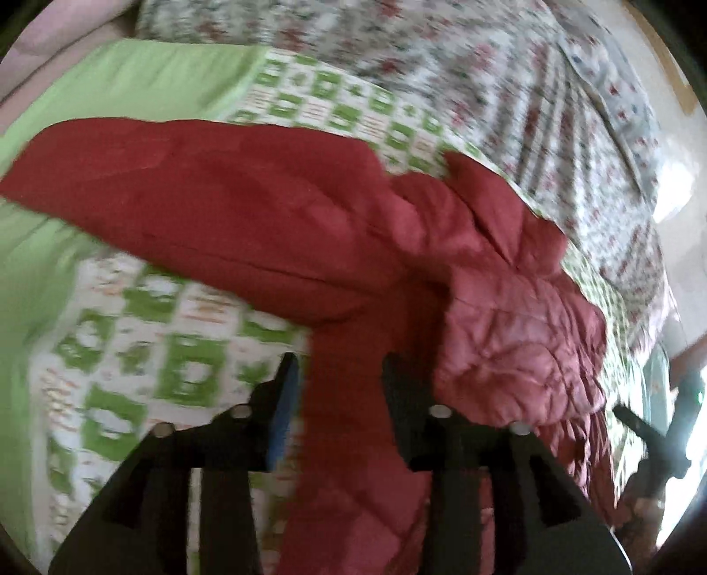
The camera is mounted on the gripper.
Compute the depth of the bed at column 132, row 354 in camera coordinates. Reply in plain English. The camera is 12.7 cm from the bed at column 132, row 354.
Of pixel column 239, row 300 and pixel column 399, row 508, which has the smaller depth? Reply in plain English. Pixel column 399, row 508 is closest.
Which is nearest the camera out of pixel column 238, row 251 and pixel column 379, row 256? Reply in plain English. It looks like pixel column 238, row 251 is nearer.
